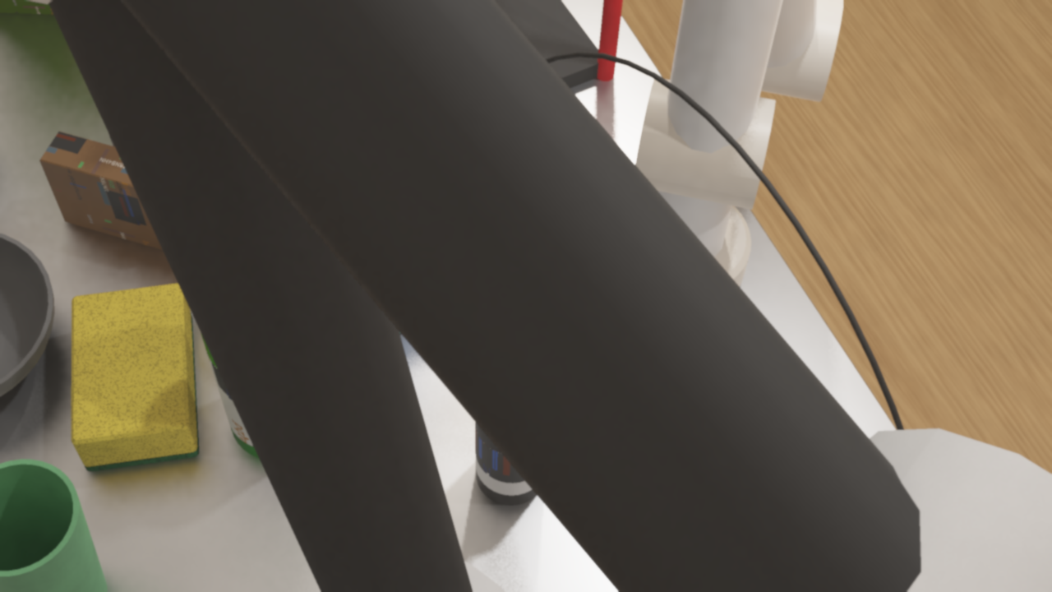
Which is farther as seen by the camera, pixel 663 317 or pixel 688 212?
pixel 688 212

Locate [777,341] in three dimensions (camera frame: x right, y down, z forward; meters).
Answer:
(0.054, 0.010, 0.304)

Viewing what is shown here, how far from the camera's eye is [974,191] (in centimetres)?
202.3

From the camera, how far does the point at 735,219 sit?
96.5 centimetres

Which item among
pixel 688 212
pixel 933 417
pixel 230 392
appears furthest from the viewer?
pixel 933 417

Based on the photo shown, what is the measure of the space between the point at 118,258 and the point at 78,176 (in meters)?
0.069

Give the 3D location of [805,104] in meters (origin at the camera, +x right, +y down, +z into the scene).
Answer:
(0.415, -0.284, 2.104)

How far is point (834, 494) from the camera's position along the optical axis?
0.288m

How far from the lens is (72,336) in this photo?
896 millimetres

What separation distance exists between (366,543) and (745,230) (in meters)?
0.481

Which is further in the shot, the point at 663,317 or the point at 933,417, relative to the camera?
the point at 933,417

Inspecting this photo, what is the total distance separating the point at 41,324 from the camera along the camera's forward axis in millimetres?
925

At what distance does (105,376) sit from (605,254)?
2.150 feet

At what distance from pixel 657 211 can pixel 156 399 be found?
2.067 ft

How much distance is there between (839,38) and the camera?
7.153 ft

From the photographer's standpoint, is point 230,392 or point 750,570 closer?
point 750,570

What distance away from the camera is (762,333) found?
301 mm

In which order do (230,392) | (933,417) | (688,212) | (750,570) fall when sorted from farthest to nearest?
(933,417) → (688,212) → (230,392) → (750,570)

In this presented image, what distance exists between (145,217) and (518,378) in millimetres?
712

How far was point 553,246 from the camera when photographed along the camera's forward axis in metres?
0.287

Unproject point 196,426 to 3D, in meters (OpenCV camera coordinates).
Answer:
(-0.209, 0.082, 0.896)

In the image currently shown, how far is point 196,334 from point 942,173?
4.535ft

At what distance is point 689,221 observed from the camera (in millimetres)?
901
